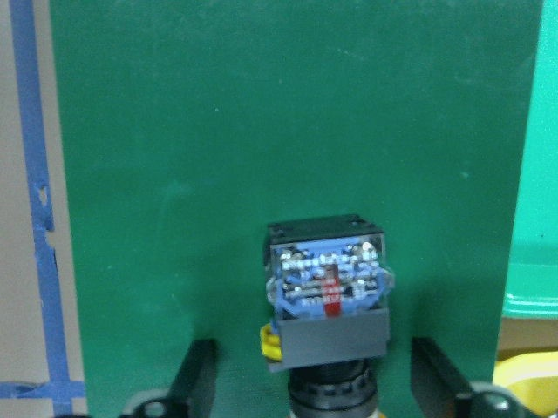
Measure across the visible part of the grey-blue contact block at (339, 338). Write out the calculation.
True size ≈ 3.3 cm
Opposite edges: (281, 344), (389, 333)
Size in the image = √((389 − 281)² + (344 − 333)²) = 109 px
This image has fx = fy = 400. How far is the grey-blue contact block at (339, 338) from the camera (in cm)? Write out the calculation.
Depth = focal length × true size ÷ size in the image = 400 × 3.3 ÷ 109 = 12.1 cm
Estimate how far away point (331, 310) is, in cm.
12.0
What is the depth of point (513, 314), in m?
0.202
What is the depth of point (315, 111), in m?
0.128
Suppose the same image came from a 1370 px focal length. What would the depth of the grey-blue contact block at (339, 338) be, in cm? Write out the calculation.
Depth = focal length × true size ÷ size in the image = 1370 × 3.3 ÷ 109 = 41.5 cm
